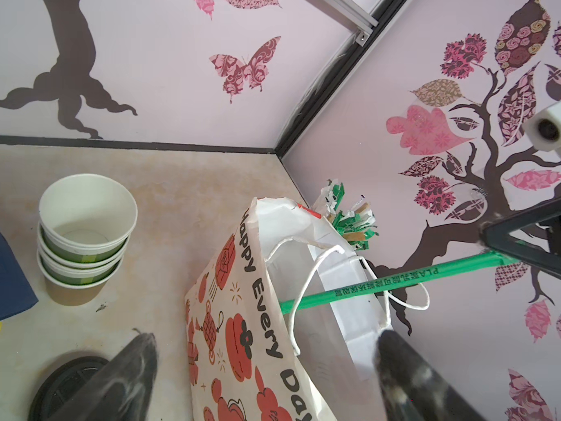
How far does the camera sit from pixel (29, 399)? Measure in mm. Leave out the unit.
297
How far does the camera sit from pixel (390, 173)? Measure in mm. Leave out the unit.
732
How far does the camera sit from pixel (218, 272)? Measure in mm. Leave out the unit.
328
